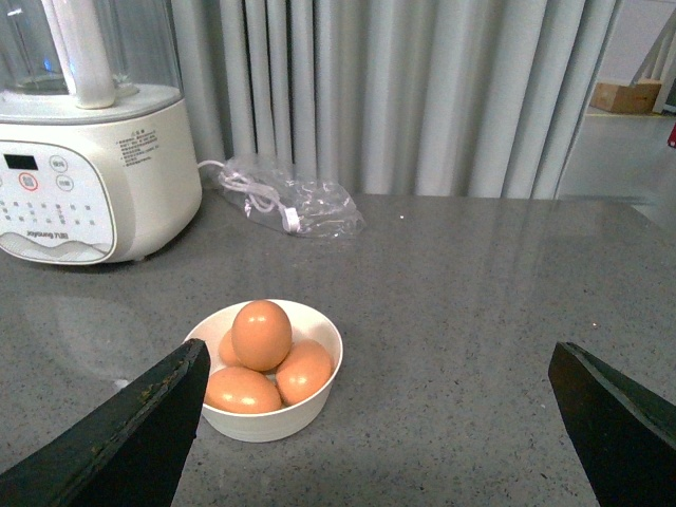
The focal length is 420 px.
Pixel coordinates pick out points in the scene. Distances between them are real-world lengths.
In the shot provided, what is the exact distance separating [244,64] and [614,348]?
0.559m

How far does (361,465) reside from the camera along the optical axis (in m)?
0.278

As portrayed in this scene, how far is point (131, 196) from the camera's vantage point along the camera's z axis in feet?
1.413

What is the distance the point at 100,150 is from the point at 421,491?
1.307 feet

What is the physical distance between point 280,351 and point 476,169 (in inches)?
20.42

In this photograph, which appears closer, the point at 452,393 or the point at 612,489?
the point at 612,489

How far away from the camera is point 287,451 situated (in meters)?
0.286

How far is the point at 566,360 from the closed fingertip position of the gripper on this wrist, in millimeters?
44

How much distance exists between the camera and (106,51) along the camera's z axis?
0.395 metres

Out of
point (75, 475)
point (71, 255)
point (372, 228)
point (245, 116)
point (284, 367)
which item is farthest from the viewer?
point (245, 116)

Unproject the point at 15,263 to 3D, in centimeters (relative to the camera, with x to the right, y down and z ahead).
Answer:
(-37.4, 0.6, 48.2)

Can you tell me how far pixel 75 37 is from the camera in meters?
0.372

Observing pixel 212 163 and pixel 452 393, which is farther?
pixel 212 163

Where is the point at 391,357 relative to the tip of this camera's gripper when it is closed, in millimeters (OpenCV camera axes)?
(38, 63, 265)

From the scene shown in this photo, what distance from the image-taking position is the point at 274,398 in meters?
0.282

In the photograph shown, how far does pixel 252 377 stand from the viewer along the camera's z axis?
0.290m

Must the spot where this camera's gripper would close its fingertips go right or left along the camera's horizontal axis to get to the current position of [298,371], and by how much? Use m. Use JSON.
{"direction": "left", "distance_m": 0.036}

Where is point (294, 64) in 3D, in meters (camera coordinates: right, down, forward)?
(-0.063, -0.272, 0.588)

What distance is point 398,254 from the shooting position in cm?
52.2

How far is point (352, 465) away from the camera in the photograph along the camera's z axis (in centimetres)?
27.8

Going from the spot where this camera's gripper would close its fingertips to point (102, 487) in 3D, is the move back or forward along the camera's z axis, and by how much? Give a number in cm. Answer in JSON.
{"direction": "back", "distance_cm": 3.5}

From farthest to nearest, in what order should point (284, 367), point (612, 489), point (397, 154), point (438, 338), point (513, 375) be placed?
point (397, 154) > point (438, 338) > point (513, 375) > point (284, 367) > point (612, 489)

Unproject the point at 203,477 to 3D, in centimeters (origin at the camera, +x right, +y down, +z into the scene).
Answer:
(-8.7, 14.1, 26.9)

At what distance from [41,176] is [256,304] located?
0.272 metres

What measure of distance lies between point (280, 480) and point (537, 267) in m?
0.383

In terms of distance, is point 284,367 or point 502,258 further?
point 502,258

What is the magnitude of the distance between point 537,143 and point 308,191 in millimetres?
363
